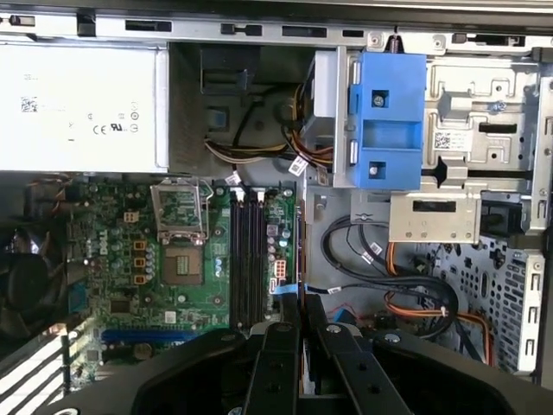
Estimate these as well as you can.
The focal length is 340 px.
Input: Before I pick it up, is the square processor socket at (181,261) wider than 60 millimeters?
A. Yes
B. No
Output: B
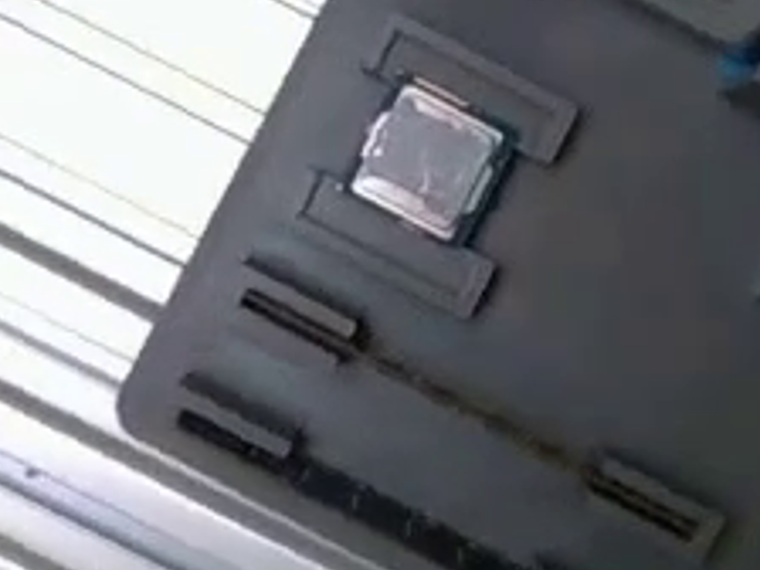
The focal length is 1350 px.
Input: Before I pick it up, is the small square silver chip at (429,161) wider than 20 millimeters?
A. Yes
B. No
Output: A
